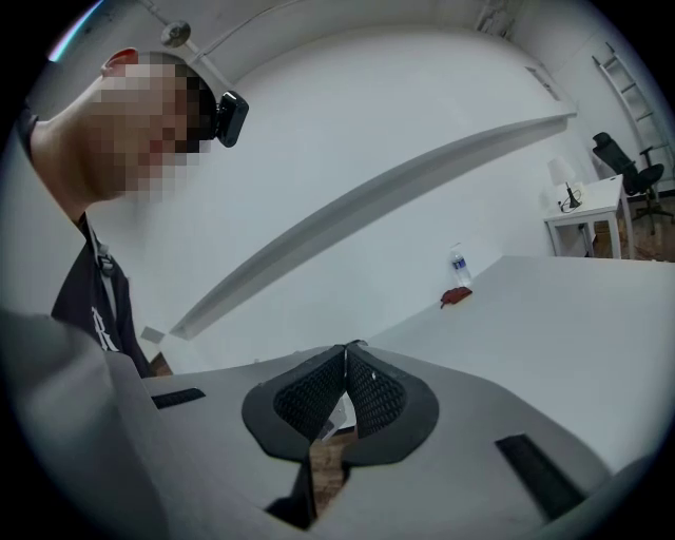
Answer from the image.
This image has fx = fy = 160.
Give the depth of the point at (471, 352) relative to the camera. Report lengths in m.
The depth is 0.382 m.

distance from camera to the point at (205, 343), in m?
Estimated at 0.962 m.

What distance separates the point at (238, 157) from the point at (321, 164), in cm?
Straight line: 49.2 cm.

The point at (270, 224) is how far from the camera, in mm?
Estimated at 688 mm.

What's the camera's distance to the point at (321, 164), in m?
Its depth is about 0.648 m.

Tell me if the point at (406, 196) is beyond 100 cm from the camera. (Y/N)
N

